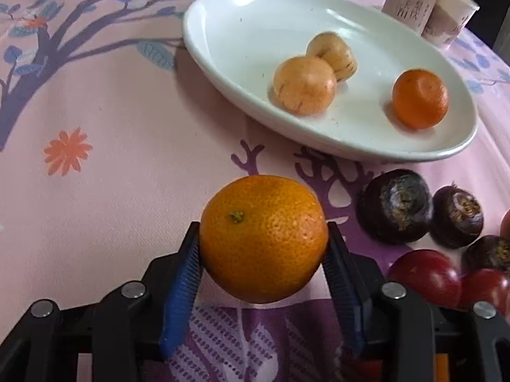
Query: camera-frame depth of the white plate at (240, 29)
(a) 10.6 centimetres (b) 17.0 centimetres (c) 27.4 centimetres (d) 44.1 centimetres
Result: (c)
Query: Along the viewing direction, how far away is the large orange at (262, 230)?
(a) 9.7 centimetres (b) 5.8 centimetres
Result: (a)
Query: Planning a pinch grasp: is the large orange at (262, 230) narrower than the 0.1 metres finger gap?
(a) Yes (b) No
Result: (a)
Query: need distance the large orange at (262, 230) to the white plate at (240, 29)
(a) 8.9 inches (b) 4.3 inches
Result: (a)
